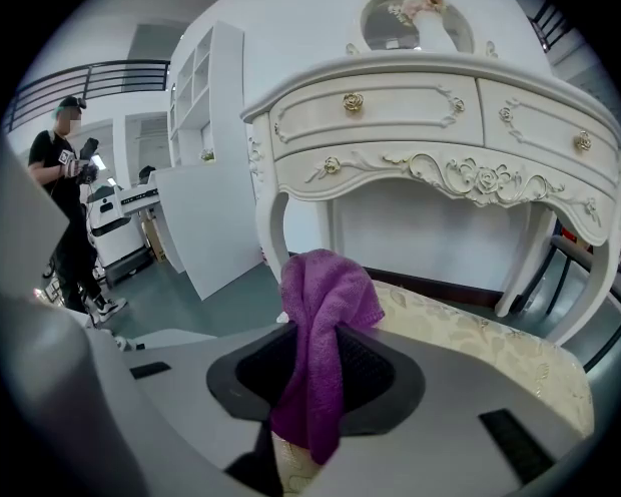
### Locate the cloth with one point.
[329, 303]

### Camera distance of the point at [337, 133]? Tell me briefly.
Somewhere near 8.4 in.

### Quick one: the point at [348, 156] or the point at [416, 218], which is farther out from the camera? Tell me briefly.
I think the point at [416, 218].

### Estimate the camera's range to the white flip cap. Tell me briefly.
No white flip cap in view, so I can't say.

